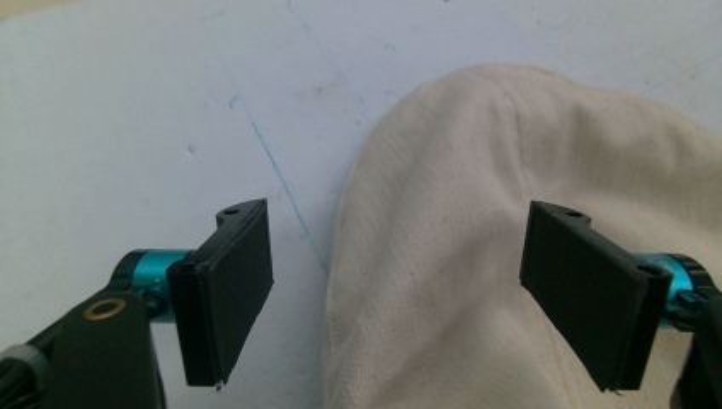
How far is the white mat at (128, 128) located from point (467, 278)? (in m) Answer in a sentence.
Taking depth into account, the white mat at (128, 128) and point (467, 278) are 0.175m apart.
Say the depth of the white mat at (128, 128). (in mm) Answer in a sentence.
From the viewpoint of this photo, the white mat at (128, 128) is 183mm away.
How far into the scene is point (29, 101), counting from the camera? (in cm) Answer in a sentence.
In this image, the depth of point (29, 101) is roughly 18.8cm.
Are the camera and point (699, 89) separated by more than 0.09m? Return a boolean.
true
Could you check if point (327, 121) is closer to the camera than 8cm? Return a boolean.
false
